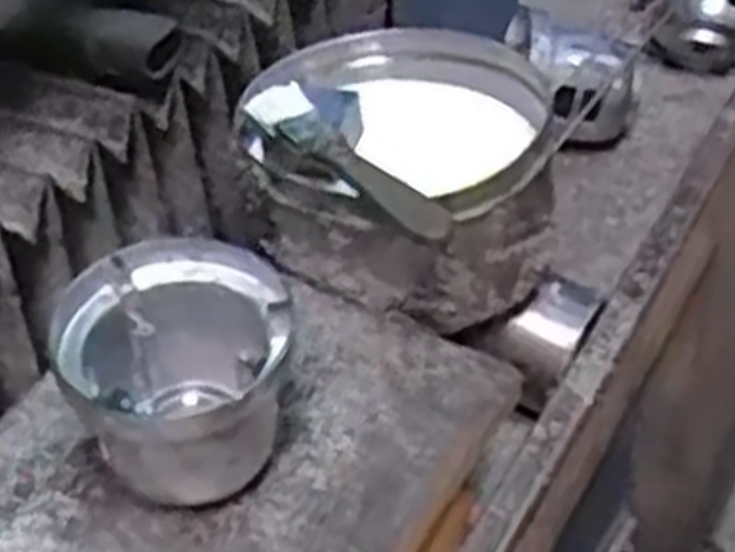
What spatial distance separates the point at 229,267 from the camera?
0.532m

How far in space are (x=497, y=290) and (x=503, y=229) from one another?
32 mm

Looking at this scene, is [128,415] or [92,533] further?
[92,533]

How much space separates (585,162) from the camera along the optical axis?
2.814 ft

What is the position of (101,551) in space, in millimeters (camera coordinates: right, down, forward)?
(-104, 107, 520)

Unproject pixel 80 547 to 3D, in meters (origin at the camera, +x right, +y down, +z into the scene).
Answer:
(-0.112, 0.106, 0.523)

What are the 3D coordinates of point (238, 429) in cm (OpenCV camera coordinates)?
(-4.8, 5.6, 49.4)

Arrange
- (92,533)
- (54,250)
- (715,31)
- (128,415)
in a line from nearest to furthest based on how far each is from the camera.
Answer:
(128,415) → (92,533) → (54,250) → (715,31)

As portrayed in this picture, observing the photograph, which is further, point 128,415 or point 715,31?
point 715,31

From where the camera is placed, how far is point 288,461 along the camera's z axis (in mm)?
552

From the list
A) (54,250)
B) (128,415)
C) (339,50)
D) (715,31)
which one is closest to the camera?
(128,415)

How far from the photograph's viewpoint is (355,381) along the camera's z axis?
58.1 centimetres

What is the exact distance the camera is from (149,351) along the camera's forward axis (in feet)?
1.799

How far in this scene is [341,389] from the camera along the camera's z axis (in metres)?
0.579

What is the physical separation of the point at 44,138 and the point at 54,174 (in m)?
0.019

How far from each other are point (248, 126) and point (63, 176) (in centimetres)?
10.7

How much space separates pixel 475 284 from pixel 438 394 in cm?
6.6

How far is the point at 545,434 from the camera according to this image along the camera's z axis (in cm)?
63.1

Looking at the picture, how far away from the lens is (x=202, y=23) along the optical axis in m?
0.630

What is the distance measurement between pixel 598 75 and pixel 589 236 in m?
0.106

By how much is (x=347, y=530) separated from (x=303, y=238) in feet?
0.475

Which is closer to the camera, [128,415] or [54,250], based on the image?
[128,415]

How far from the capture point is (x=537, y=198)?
62.2 centimetres
